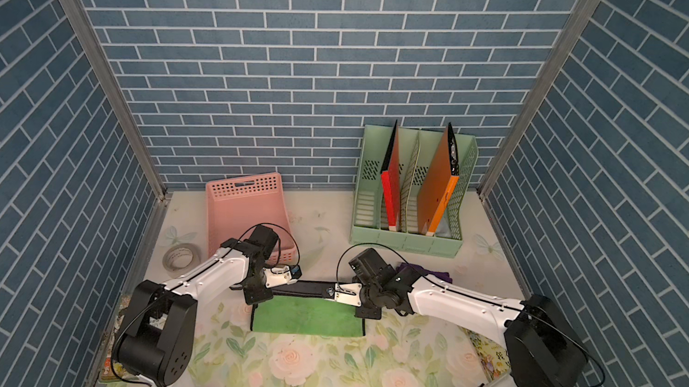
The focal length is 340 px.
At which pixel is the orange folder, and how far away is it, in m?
(433, 201), 0.935 m
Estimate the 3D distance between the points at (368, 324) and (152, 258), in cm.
68.2
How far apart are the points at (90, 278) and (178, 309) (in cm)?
55.6
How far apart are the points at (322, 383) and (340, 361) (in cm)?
6.9
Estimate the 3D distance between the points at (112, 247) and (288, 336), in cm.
56.4
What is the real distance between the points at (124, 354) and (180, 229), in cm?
69.4
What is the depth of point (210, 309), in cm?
91.9
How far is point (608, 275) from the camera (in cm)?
75.4
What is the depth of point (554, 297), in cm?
92.1
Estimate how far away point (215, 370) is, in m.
0.84
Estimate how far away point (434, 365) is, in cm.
85.3
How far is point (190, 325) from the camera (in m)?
0.48
